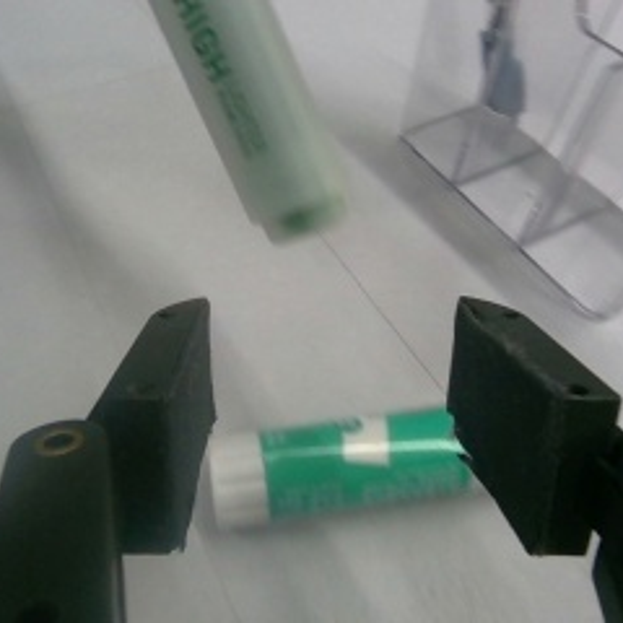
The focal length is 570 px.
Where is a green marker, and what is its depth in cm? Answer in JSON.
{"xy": [362, 460], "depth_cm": 15.1}
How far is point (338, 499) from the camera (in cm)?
15.1
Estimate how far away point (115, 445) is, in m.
0.071
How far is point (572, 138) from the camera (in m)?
0.184
